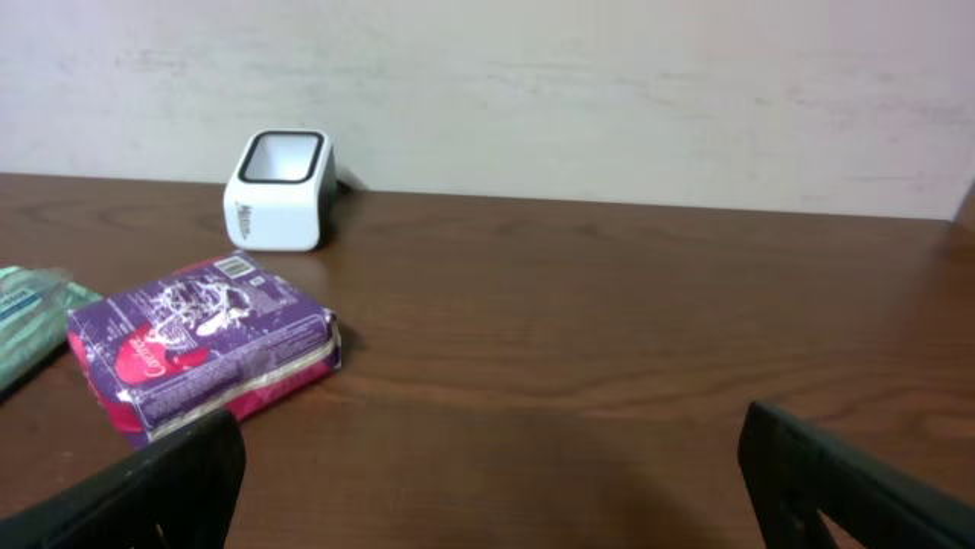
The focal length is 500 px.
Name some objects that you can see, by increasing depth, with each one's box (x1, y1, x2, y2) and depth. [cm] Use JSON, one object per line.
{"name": "purple packaged box", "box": [69, 250, 341, 447], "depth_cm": 28.6}
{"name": "green plastic package", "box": [0, 267, 101, 392], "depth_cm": 33.8}
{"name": "white plastic device", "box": [224, 130, 337, 250], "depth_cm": 45.8}

